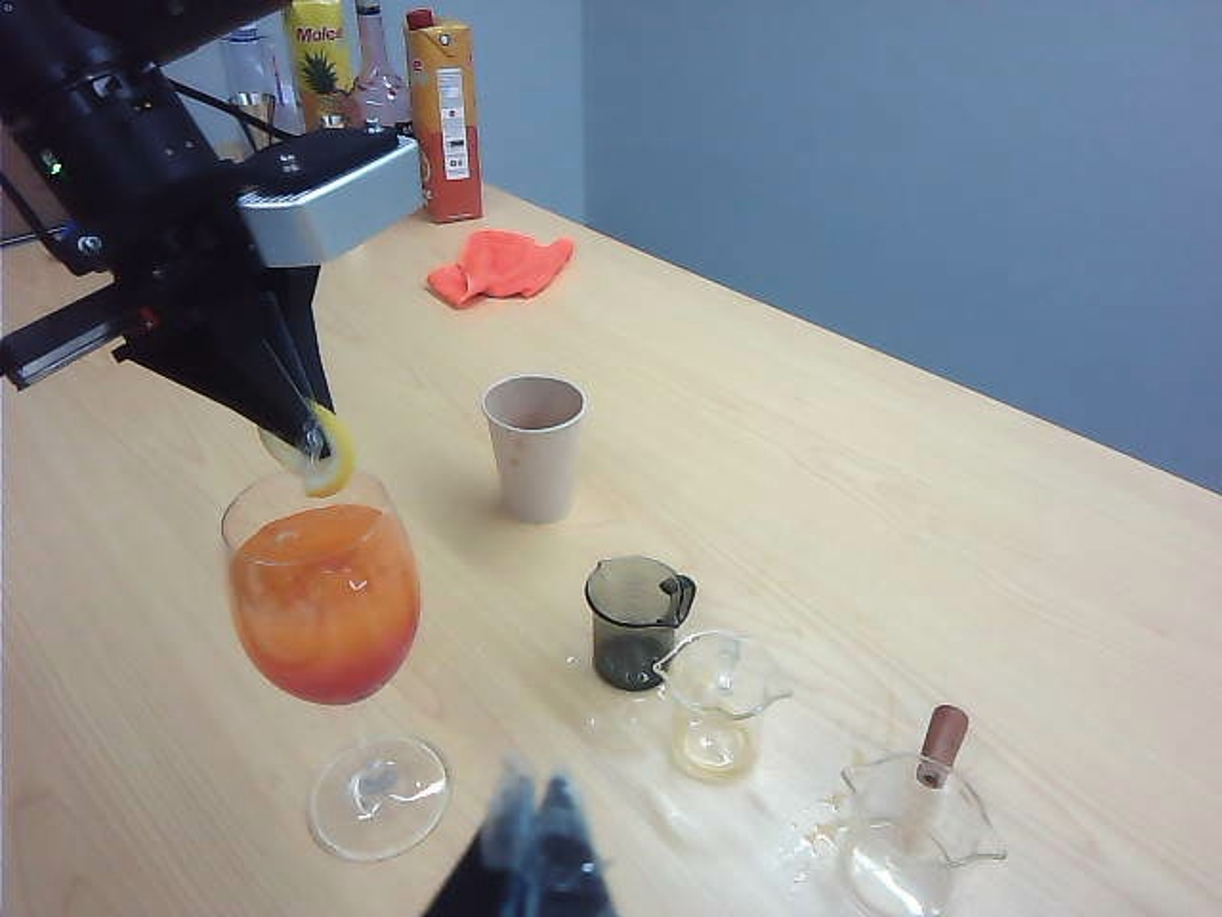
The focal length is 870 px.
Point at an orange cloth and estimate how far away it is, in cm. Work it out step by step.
Position in the image: (503, 266)
Edge pixels: (428, 274), (574, 253)
Span in pixels = sqrt((574 - 428)^2 + (274 - 253)^2) = 148 px
True span ≈ 17.5 cm
Depth = focal length * true span / span in pixels = 870 * 17.5 / 148 = 102.9 cm
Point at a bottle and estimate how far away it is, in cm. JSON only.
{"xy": [317, 58], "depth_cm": 111.5}
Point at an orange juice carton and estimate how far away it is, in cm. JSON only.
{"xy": [445, 115], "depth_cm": 107.4}
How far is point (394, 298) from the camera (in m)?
0.963
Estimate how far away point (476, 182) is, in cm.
114.0
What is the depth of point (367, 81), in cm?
113.6
